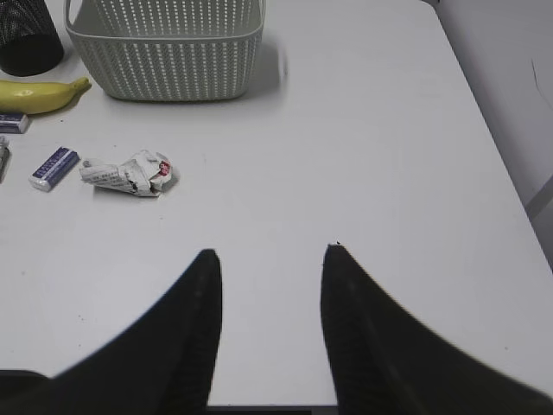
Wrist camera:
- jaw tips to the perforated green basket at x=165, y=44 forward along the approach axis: 35.1 centimeters.
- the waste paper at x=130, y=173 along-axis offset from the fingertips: 27.9 centimeters.
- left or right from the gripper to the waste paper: Left.
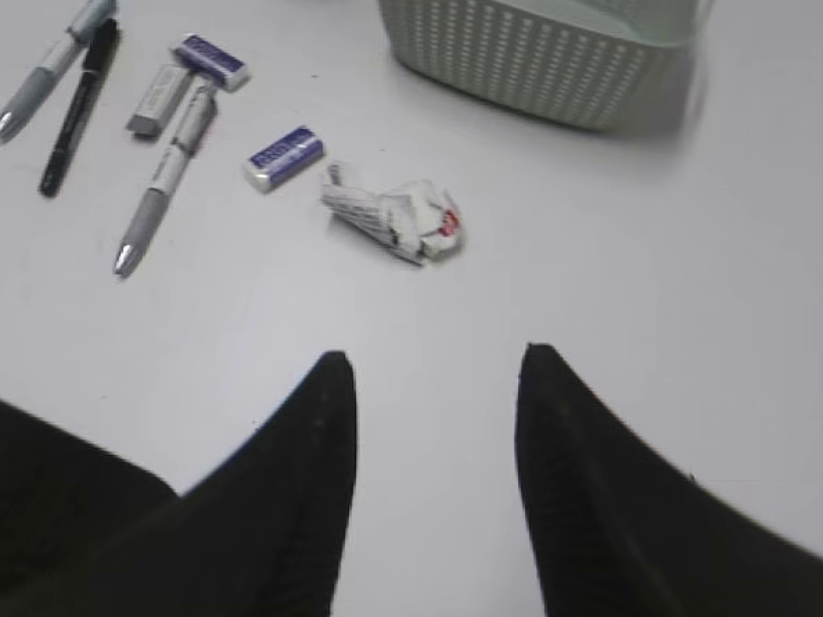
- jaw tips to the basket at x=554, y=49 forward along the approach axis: 31.3 centimeters.
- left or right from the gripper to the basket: Right.
